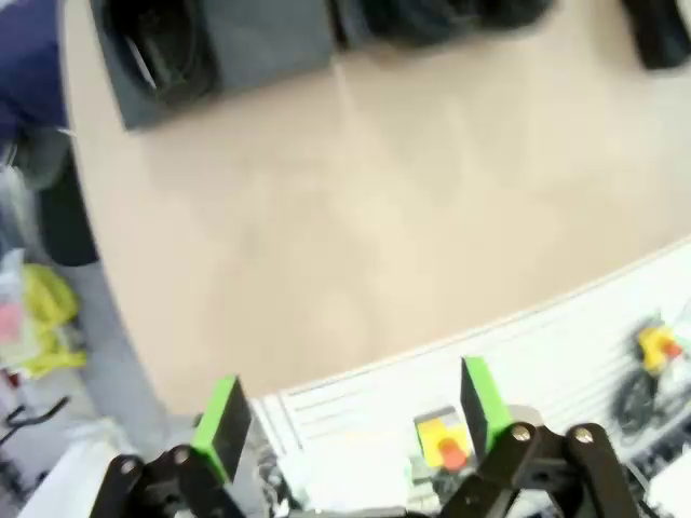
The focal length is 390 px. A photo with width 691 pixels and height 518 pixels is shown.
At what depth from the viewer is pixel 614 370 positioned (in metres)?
0.671

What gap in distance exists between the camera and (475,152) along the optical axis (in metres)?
0.418

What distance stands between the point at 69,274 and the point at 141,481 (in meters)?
1.588

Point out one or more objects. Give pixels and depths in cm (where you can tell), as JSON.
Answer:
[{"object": "stand", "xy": [271, 43], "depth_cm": 31.1}, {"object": "shoe", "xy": [163, 48]}]

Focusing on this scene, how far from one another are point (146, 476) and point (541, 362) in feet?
2.278

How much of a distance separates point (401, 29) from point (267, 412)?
57.1cm

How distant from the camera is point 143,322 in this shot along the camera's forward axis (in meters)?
0.417

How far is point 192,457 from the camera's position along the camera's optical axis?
0.327 ft

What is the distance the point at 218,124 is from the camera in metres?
0.386

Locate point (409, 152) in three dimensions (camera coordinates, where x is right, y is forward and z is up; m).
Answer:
(0.067, 0.411, 0.123)

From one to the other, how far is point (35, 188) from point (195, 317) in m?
0.796

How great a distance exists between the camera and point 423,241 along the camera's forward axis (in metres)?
0.432

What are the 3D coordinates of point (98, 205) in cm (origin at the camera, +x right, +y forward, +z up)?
(-28.8, 38.7, 7.0)

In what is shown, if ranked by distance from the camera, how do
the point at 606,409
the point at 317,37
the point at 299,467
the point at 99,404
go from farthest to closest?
the point at 99,404, the point at 606,409, the point at 299,467, the point at 317,37

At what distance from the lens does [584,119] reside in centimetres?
42.1

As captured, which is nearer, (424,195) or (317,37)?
(317,37)

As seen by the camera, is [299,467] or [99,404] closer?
[299,467]

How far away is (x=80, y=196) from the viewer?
2.765ft
